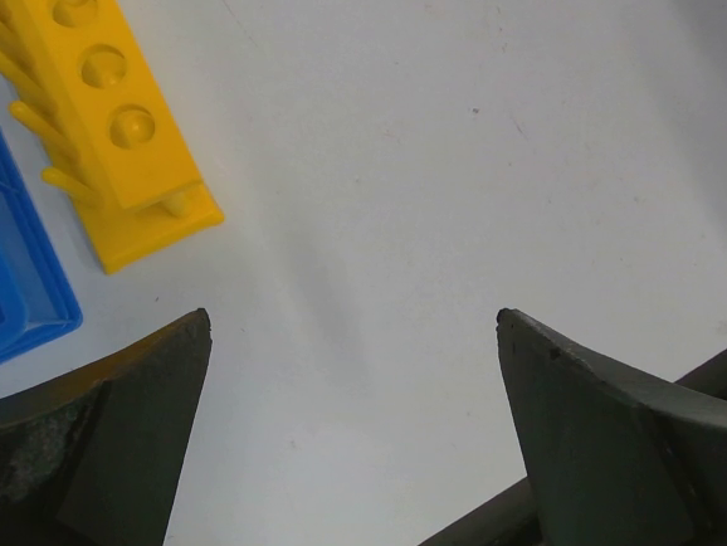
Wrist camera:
Between the surface at column 386, row 435 and the surface at column 630, row 233, the greater distance from the camera belongs to the surface at column 630, row 233.
Between the surface at column 47, row 483 and the surface at column 63, row 126, the greater distance from the camera belongs to the surface at column 63, row 126.
Between the surface at column 691, row 30 and the surface at column 235, row 237, the greater distance from the camera belongs to the surface at column 691, row 30.
